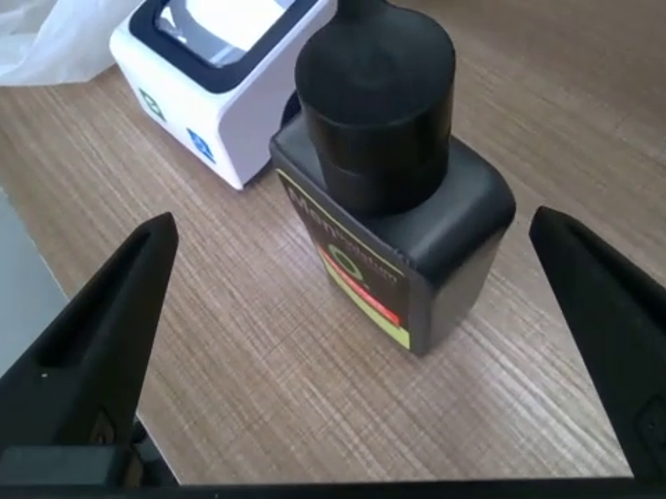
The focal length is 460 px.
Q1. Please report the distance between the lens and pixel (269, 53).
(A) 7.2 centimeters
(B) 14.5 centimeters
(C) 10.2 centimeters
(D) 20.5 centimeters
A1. (D) 20.5 centimeters

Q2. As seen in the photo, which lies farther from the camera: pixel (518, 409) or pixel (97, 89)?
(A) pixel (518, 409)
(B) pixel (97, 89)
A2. (B) pixel (97, 89)

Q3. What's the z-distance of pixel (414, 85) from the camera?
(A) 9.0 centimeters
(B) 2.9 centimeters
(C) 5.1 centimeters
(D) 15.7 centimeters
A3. (A) 9.0 centimeters

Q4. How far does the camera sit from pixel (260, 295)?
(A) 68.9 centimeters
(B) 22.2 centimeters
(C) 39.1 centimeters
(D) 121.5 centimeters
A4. (B) 22.2 centimeters

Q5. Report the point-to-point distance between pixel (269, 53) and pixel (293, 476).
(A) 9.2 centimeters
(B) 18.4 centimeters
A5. (B) 18.4 centimeters

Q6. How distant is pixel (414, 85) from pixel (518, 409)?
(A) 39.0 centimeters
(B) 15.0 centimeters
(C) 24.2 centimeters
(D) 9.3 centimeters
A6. (B) 15.0 centimeters

